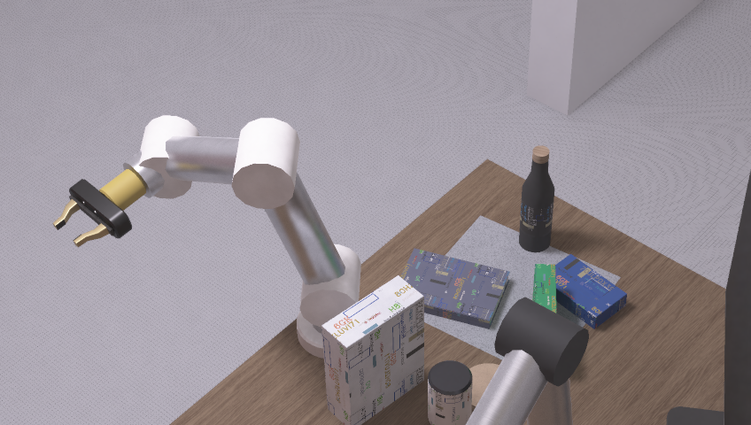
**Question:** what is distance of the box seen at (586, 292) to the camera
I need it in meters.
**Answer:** That's 2.67m.

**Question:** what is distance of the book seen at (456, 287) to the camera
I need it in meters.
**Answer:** That's 2.70m.

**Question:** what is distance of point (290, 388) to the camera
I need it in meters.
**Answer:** That's 2.57m.

